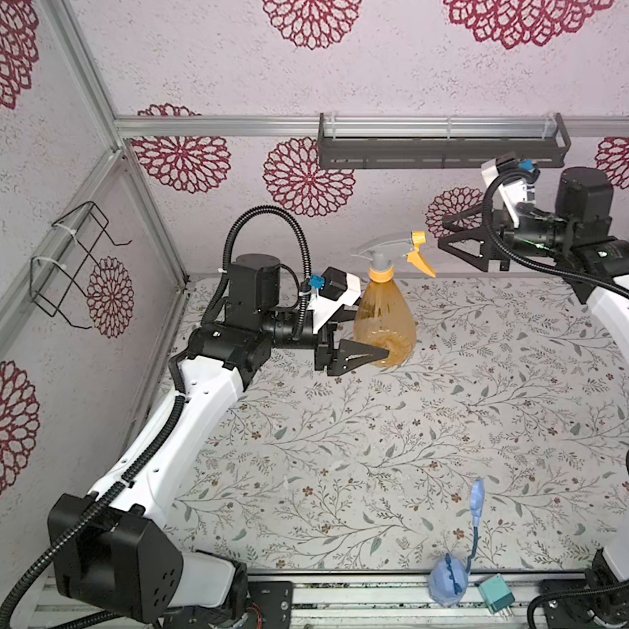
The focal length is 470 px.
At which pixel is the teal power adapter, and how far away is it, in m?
(499, 597), 0.745 m
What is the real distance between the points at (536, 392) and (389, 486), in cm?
38.3
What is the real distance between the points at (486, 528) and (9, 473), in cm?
77.8
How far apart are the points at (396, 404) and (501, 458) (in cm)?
23.8
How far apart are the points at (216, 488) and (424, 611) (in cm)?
43.2
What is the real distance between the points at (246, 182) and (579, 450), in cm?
91.8
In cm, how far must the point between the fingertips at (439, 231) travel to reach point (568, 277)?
19.2
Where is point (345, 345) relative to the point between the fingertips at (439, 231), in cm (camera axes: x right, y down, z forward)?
-13.3, 16.3, -7.5
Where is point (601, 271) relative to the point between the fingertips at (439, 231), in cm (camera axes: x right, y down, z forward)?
17.9, 7.1, -12.2
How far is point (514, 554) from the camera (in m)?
0.811
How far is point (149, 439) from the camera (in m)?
0.460
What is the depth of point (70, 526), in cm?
40.1
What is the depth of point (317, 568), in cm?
80.0
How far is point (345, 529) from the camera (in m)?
0.835
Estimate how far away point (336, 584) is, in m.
0.787
